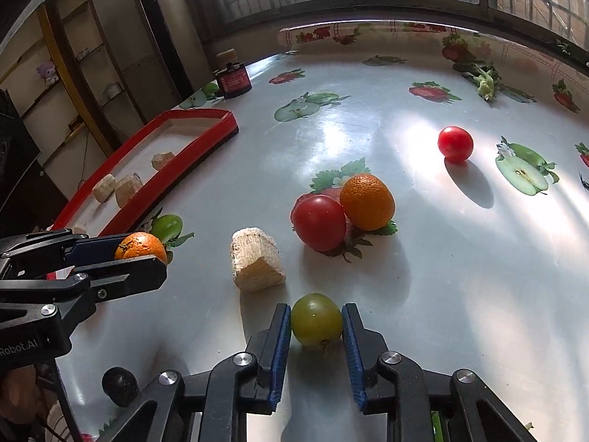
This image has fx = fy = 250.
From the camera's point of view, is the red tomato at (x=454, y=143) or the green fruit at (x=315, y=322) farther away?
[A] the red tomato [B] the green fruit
A

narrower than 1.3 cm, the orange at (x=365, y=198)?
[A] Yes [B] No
B

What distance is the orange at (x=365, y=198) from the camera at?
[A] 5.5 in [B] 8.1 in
A

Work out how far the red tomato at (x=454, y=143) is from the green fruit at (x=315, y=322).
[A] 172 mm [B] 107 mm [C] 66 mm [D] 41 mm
A

